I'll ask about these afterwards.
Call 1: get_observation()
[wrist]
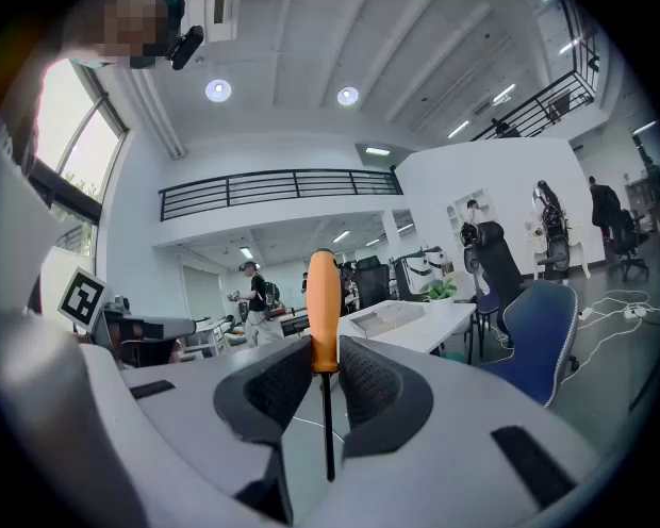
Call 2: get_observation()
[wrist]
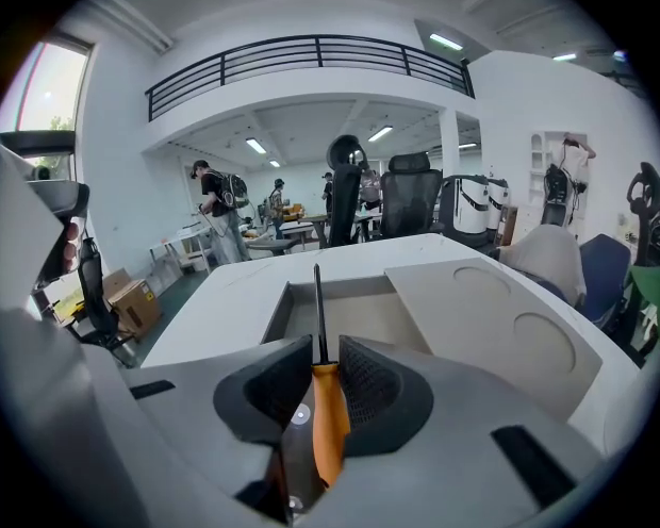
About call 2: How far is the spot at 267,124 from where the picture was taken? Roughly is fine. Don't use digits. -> Nine feet
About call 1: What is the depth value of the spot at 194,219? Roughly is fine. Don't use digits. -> Eight feet
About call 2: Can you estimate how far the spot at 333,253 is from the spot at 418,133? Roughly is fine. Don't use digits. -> Eighteen feet
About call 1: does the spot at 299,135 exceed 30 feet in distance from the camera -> No
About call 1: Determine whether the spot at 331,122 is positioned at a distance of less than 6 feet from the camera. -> No
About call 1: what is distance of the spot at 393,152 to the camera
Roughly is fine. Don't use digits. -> Seventeen feet
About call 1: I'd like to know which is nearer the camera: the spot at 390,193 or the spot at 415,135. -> The spot at 390,193
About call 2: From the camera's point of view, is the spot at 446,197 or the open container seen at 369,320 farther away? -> The spot at 446,197
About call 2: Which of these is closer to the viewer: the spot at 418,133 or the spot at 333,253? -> The spot at 333,253
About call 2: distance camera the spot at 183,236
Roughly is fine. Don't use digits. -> Five feet
